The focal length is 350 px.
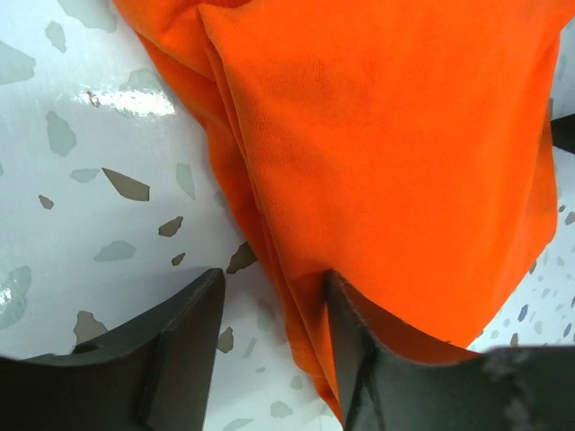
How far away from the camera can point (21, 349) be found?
12.1cm

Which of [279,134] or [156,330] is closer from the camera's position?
[156,330]

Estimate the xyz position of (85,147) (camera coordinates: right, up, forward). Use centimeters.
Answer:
(-7.1, 2.4, 11.9)

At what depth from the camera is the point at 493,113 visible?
16.6cm

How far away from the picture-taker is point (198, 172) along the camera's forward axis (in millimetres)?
139

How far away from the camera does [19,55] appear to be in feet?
0.347

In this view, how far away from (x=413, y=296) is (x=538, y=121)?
0.120 meters

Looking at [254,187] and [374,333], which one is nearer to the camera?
[374,333]

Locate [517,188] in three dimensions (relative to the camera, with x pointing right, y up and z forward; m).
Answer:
(0.121, 0.016, 0.187)

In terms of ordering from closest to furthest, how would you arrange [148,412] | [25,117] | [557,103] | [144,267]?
[148,412], [25,117], [144,267], [557,103]

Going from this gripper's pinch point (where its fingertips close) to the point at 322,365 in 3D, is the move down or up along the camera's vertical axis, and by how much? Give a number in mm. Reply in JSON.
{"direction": "down", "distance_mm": 40}

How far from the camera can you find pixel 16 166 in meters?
0.111

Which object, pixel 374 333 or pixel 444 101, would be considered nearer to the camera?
pixel 374 333

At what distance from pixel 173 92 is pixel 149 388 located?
0.331 ft

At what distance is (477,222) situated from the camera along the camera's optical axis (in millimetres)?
176

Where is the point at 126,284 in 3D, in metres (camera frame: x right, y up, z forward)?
(-0.064, -0.025, 0.134)

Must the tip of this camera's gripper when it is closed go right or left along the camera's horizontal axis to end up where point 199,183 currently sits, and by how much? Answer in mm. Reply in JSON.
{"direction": "left", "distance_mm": 30}

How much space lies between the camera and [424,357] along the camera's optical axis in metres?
0.061

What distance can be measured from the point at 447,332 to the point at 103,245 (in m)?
0.169

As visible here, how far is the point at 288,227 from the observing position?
12.6cm

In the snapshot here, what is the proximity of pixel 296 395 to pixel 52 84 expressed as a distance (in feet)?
0.582

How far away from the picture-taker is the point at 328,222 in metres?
0.135

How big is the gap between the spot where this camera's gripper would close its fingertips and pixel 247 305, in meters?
0.025

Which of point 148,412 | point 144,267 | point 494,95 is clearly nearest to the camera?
point 148,412

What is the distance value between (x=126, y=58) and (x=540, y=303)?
35.9 cm

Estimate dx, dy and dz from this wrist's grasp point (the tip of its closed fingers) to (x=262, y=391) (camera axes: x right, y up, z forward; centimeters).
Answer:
(-0.7, -6.3, 2.8)

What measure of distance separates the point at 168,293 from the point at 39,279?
45 mm
